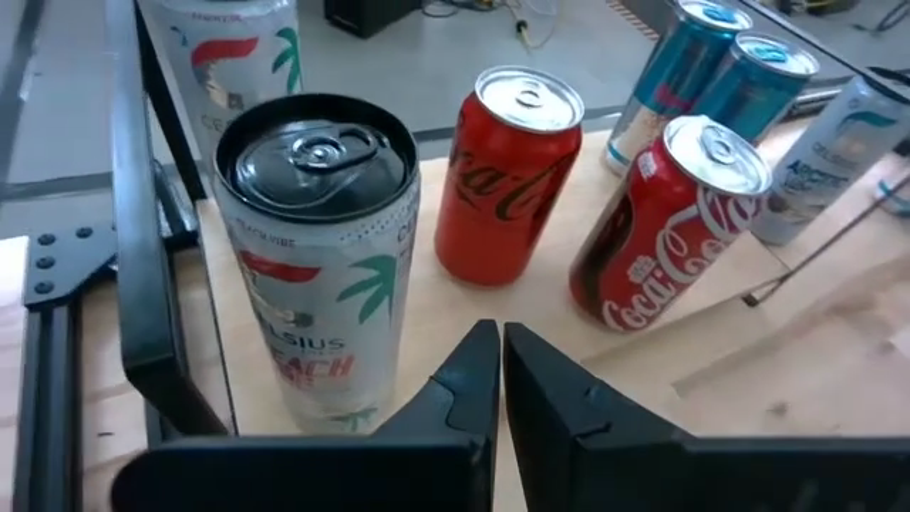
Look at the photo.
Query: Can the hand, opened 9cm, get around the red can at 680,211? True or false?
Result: true
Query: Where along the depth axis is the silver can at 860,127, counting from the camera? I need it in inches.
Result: 13.8
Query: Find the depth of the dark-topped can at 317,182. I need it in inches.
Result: 4.7
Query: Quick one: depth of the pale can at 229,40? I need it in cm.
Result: 18.1
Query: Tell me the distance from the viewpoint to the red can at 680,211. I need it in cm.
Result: 21.2
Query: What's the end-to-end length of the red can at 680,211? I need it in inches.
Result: 5.0
